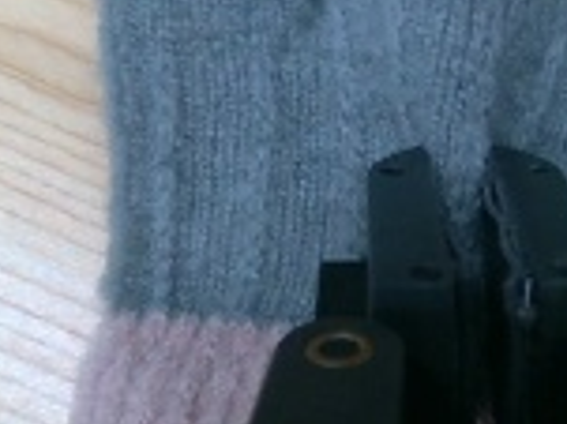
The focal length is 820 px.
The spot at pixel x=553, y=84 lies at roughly 10.3 cm from the camera.
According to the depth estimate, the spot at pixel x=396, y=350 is 7.0 cm from the camera.
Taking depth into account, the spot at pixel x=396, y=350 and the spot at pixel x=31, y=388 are 8.5 cm apart.
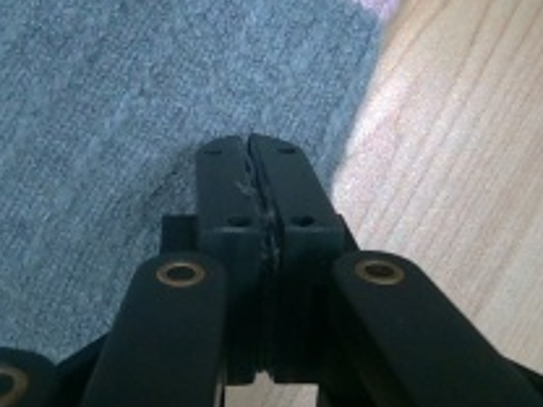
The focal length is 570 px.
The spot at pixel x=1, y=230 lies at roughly 10.1 cm from the camera.
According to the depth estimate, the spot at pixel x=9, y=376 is 5.8 cm from the camera.
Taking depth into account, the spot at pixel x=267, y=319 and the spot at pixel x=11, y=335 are 5.1 cm apart.
